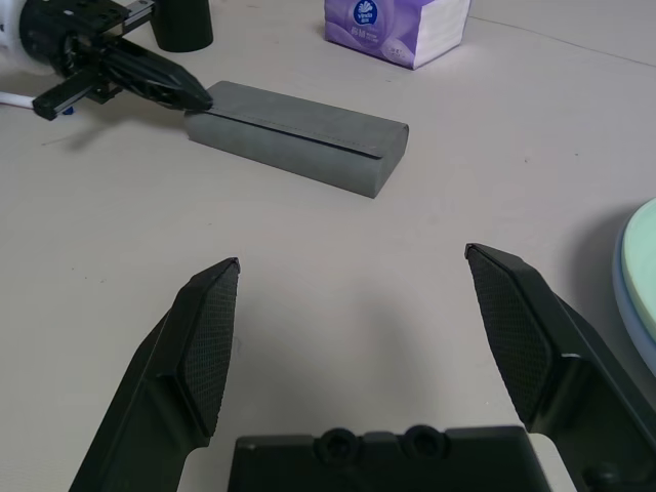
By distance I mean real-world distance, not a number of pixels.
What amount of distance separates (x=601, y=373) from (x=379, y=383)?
11.1 cm

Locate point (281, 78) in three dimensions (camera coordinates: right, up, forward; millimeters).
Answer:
(-40, 158, 383)

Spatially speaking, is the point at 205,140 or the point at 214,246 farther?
the point at 205,140

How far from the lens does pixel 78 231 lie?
0.791 ft

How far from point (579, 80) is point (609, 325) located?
287 mm

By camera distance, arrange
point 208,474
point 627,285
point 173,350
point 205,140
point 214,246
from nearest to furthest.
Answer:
point 173,350 < point 208,474 < point 627,285 < point 214,246 < point 205,140

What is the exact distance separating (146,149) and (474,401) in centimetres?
27.5

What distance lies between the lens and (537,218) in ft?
0.813

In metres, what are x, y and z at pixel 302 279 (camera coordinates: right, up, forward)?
(-0.011, -0.019, 0.215)

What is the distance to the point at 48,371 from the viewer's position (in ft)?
0.585

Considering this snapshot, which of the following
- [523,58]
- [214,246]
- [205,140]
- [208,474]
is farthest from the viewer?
[523,58]

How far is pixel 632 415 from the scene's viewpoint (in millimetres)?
66

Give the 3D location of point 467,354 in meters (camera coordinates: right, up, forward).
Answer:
(0.067, -0.051, 0.184)

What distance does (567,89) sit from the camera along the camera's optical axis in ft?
1.204

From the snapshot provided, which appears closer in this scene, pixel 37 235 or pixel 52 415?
pixel 52 415

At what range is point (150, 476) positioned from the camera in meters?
0.074

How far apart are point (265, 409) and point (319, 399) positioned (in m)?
0.023

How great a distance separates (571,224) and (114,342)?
10.32 inches

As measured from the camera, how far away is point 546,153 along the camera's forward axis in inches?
11.68

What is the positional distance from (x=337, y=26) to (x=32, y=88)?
0.992 feet

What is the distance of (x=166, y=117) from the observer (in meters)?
0.335

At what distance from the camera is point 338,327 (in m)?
0.194

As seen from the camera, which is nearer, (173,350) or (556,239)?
(173,350)
